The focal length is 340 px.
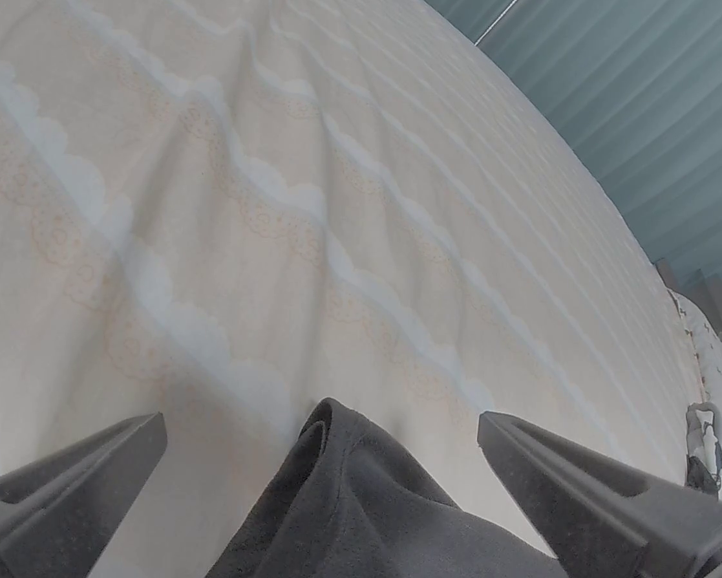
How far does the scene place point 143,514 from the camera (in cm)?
7.4

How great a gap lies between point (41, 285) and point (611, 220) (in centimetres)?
105.5

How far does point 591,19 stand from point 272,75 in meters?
1.493

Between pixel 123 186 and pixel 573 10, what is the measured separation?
160.4cm

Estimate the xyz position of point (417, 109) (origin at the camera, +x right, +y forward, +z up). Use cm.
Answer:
(5.9, 30.5, 17.6)

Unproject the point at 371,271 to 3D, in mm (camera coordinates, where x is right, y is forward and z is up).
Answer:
(5, 169, 8)

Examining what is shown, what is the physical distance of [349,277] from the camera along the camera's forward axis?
0.159 meters

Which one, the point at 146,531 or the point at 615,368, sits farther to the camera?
the point at 615,368

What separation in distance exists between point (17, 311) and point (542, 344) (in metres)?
0.304

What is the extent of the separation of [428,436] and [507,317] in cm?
11.9

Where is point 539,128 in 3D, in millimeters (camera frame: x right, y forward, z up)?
(444, 719, 377)

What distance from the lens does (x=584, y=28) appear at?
0.950 meters

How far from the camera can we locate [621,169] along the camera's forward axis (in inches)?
48.30

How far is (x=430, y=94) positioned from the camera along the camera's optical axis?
0.355 metres

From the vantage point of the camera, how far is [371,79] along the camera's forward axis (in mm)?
280

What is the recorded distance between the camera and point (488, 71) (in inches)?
28.93

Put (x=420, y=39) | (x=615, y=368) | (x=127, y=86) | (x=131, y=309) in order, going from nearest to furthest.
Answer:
(x=131, y=309)
(x=127, y=86)
(x=615, y=368)
(x=420, y=39)

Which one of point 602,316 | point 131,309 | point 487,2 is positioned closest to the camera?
point 131,309

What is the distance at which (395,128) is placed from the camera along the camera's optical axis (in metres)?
0.254

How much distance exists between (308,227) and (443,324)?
0.091 meters

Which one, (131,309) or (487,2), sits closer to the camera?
(131,309)

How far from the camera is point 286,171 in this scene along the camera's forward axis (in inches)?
6.32

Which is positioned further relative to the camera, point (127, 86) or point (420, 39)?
point (420, 39)
